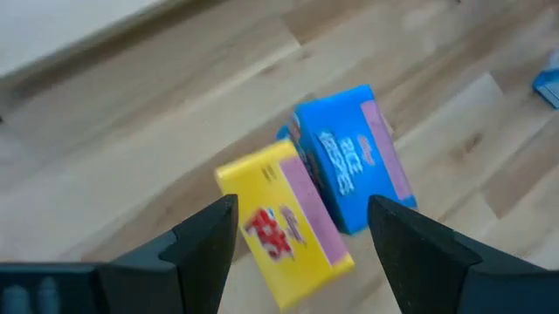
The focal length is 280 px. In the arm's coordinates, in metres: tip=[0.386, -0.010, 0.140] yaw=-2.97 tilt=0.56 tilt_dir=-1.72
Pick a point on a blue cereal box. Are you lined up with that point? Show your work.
Blue cereal box: pixel (336, 131)
Spot straight below the gripper: (292, 209)
Gap right in the picture ≈ 0.024 m
Gap up in the picture ≈ 0.039 m
Picture right, in the arm's axes = (cos(yaw), sin(yaw)) = (cos(-2.97), sin(-2.97)) = (-0.985, -0.171)
Picture up, in the arm's axes = (-sin(yaw), cos(yaw)) = (0.171, -0.985)
Move = gap right × picture right + gap up × picture up = 0.024 × (-0.985, -0.171) + 0.039 × (0.171, -0.985) = (-0.017, -0.043) m
New position = tip + move = (0.386, -0.010) + (-0.017, -0.043) = (0.369, -0.053) m
Length of the move = √((-0.017)² + (-0.043)²) = 0.046 m
Lined up (within 0.02 m)? 0.046 ≥ 0.02, so no
